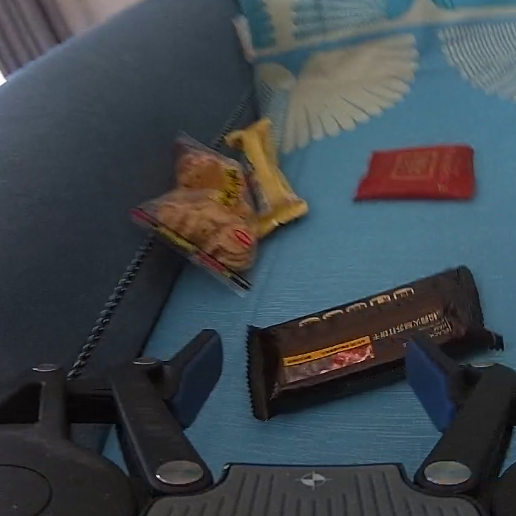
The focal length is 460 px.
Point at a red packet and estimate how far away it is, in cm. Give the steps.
Position in the image: (416, 174)
Opposite edges: (365, 172), (474, 172)
Size in pixels = 474 - 365 = 109 px
True size ~ 7.7 cm
Distance from the camera = focal length * true size / size in pixels = 460 * 7.7 / 109 = 32.5 cm
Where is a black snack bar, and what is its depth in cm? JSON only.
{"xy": [367, 344], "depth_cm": 20.2}
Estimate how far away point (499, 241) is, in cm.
24.2
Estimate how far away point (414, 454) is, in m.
0.169
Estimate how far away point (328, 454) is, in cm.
18.1
